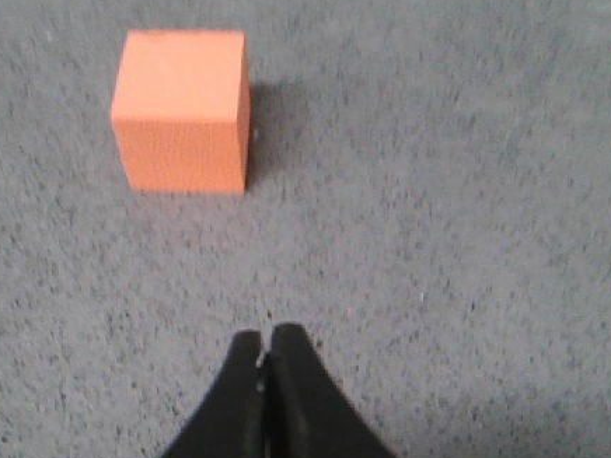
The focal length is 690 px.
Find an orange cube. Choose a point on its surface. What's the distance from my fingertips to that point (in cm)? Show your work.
Where the fingertips would meet: pixel (284, 381), depth ≈ 11.7 cm
Orange cube: pixel (180, 114), depth ≈ 31.9 cm
Forward = object depth − fingertip depth = 31.9 − 11.7 = 20.2 cm
Right of the fingertips ≈ -4.3 cm
Down from the fingertips ≈ -6.8 cm
Straight-line distance = √(forward² + right² + down²) = √(20.2² + (-4.3)² + (-6.8)²) = 21.7 cm
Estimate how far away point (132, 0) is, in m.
0.463
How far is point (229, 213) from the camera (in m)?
0.357
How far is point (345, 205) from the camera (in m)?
0.359
